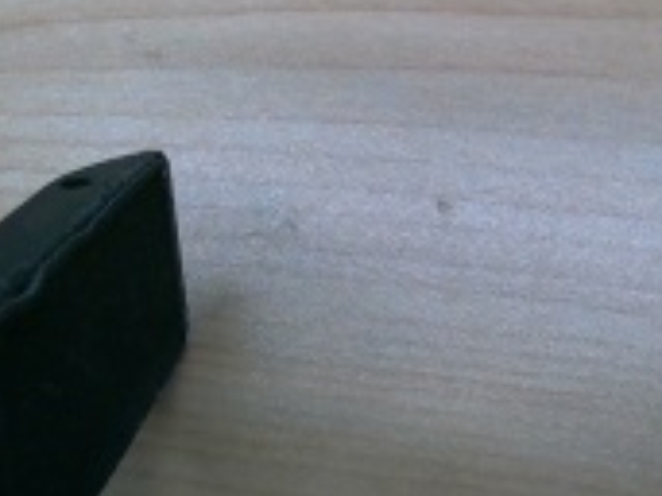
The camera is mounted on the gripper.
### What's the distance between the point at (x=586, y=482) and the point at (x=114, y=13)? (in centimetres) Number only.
8.9

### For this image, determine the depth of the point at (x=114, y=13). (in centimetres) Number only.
12.4

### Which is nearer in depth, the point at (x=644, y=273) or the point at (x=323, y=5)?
point at (x=644, y=273)

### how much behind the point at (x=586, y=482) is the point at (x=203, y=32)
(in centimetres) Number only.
2.9

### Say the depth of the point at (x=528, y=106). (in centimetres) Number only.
10.9

